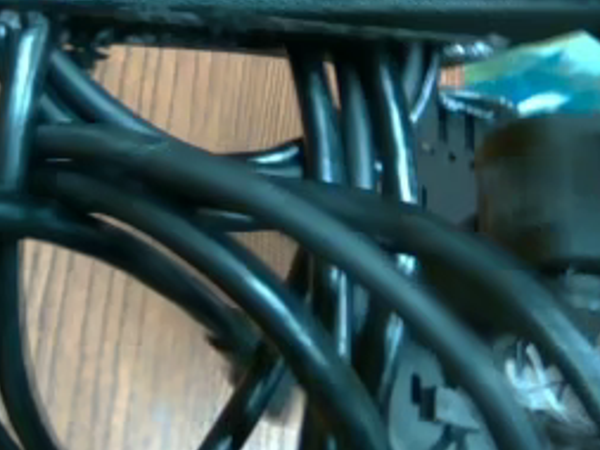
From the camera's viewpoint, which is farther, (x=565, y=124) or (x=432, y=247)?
(x=565, y=124)

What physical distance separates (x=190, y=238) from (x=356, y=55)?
3.3 cm

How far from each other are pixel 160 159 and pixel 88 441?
0.298 meters

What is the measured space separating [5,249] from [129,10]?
3.3 cm

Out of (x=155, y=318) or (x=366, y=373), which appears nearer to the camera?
(x=366, y=373)

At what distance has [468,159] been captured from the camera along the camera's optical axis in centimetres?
48.5

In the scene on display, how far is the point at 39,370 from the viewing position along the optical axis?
0.351 meters

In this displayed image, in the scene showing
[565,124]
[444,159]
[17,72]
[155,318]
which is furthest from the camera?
[444,159]

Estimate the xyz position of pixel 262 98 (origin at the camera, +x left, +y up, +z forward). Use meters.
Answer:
(0.024, 0.077, 0.465)

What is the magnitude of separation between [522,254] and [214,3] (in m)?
0.247

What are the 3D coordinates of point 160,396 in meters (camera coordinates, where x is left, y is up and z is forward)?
(0.068, -0.082, 0.372)

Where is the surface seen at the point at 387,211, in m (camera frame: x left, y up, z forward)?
(-0.009, 0.002, 0.086)

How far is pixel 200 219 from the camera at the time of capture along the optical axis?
86 mm

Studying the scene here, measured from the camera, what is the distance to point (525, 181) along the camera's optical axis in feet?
1.046

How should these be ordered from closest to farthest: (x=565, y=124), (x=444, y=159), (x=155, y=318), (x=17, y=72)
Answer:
(x=17, y=72) → (x=565, y=124) → (x=155, y=318) → (x=444, y=159)

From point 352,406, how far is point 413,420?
12.59 inches

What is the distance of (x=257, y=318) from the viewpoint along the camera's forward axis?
0.283 ft

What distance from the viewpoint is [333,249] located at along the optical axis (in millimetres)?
82

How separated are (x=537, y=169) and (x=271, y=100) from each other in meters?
0.193

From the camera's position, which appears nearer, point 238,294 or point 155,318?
point 238,294

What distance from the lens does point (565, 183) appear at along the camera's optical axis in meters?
0.314

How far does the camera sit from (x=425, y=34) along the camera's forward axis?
0.309 feet

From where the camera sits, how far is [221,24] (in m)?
0.088
